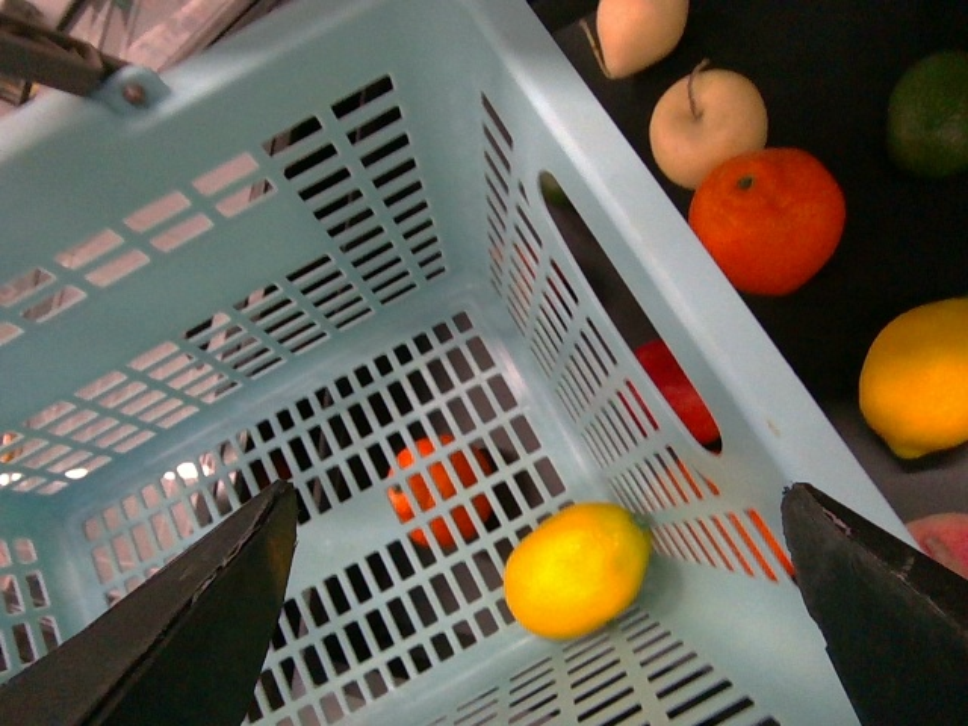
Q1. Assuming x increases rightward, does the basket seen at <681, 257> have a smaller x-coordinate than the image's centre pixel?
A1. No

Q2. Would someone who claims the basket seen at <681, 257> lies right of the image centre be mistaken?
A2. No

